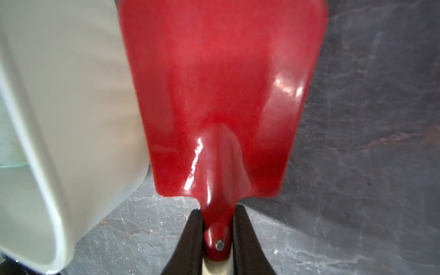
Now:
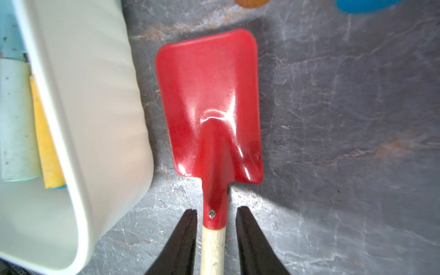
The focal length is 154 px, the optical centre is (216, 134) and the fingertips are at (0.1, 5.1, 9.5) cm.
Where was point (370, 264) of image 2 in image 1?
[402, 269]
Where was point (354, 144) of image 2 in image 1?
[396, 125]
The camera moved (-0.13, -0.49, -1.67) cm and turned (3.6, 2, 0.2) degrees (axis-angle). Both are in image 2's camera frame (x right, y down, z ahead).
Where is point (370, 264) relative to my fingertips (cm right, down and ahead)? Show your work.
Same point in image 1: (402, 269)
Lens distortion: small
Corrected for the turn = (402, 269) rotated by (-3.6, -2, -0.2) degrees = (400, 280)
Shift in x = 400 - 370 = 30 px
Pixels from centre = 400 - 216 = 184 px
Depth = (focal length * move right - pixels from centre * move ahead) / shift = (154 * (-0.13) - 184 * (-1.67)) / 30 = (-20.02 - (-307.28)) / 30 = 287.26 / 30 = 9.6 cm
Right of the camera ~ 9.5 cm
Down from the camera ~ 7.5 cm
Offset = (right, down, depth) - fingertips = (9.5, 7.5, 9.6) - (0.1, 5.1, 9.5) = (9.4, 2.4, 0.1) cm
Between the fingers? no
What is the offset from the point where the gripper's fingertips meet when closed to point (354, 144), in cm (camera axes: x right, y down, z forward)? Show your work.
Same point in image 1: (396, 125)
Lens distortion: small
Corrected for the turn = (396, 125) rotated by (-3.6, -2, -0.2) degrees = (383, 134)
Shift in x = 383 - 354 = 29 px
Pixels from centre = 383 - 216 = 167 px
Depth = (focal length * move right - pixels from centre * move ahead) / shift = (154 * (-0.13) - 167 * (-1.67)) / 29 = (-20.02 - (-278.89)) / 29 = 258.87 / 29 = 8.9 cm
Right of the camera = (x - centre x) * depth / focal length = (354 - 216) * 8.9 / 154 = 8.0 cm
Down from the camera = (y - centre y) * depth / focal length = (144 - 134) * 8.9 / 154 = 0.6 cm
Offset = (right, down, depth) - fingertips = (8.0, 0.6, 8.9) - (0.1, 5.1, 9.5) = (7.9, -4.5, -0.6) cm
Between the fingers? no
